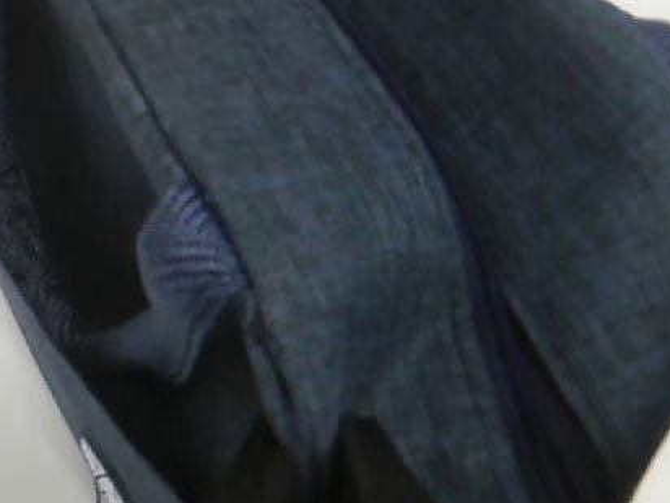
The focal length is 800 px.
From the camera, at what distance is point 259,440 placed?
108 millimetres

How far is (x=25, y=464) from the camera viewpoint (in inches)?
11.49

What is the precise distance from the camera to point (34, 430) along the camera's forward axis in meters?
0.298

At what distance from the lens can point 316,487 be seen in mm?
101

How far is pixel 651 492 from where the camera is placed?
0.303 m
